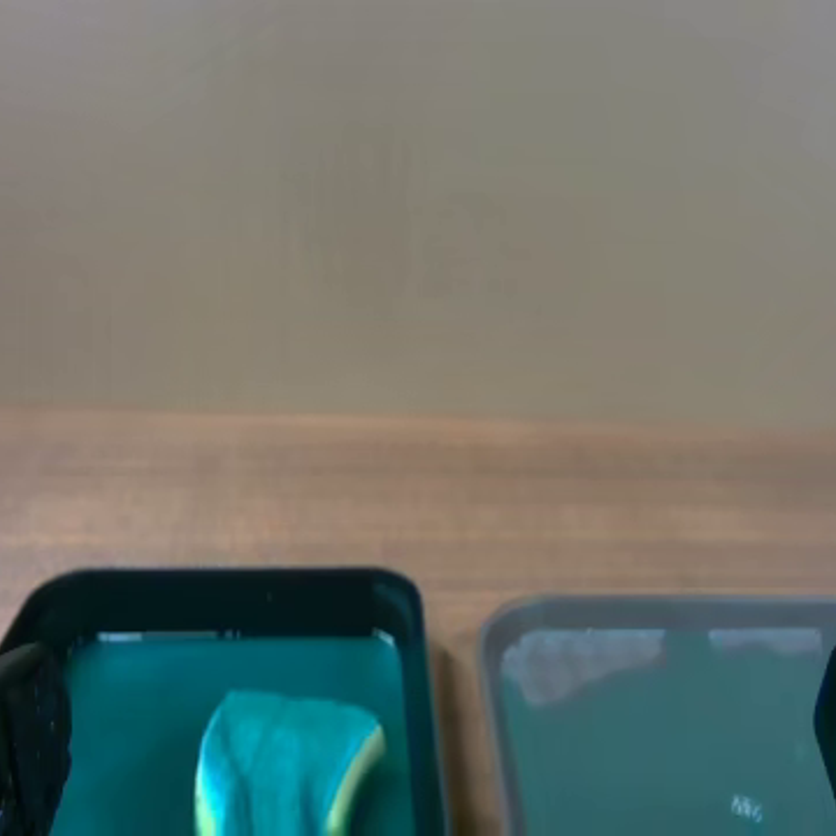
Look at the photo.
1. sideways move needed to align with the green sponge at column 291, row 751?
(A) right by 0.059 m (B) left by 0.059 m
B
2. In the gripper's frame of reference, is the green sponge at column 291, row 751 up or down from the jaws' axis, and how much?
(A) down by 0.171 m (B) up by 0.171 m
A
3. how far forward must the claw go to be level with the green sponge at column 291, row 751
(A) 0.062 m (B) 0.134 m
B
